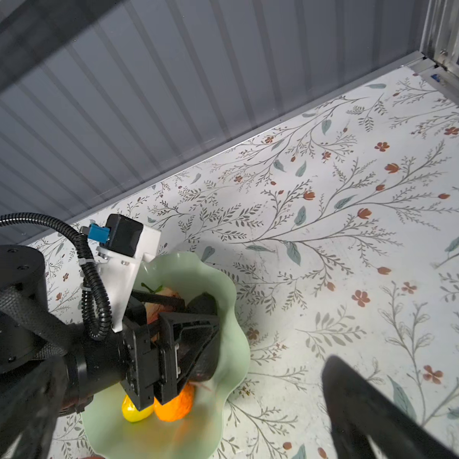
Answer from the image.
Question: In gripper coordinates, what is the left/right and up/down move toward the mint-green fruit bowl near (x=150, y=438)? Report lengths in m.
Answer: 0.045 metres to the left, 0.228 metres down

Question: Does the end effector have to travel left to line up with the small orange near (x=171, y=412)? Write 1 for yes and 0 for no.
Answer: 1

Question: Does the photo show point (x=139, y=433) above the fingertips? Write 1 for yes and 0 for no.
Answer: 0

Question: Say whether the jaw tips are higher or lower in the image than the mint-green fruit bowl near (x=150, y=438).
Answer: Higher

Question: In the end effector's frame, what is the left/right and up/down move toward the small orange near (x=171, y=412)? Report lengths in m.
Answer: 0.024 metres to the left, 0.206 metres down

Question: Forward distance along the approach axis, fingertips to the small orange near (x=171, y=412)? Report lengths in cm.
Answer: Approximately 10.0 centimetres

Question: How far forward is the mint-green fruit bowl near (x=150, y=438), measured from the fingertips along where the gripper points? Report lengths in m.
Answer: Approximately 0.087 metres

